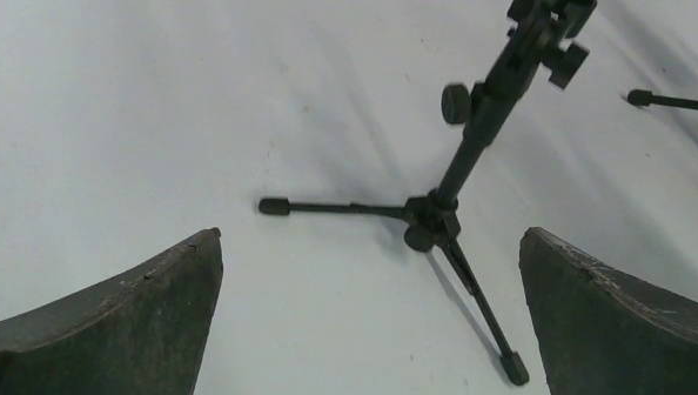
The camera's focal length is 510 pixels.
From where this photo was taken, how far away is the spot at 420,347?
Approximately 33.5 centimetres.

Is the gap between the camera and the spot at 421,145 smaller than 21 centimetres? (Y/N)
N.

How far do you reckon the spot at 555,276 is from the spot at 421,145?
That's roughly 31.4 centimetres.

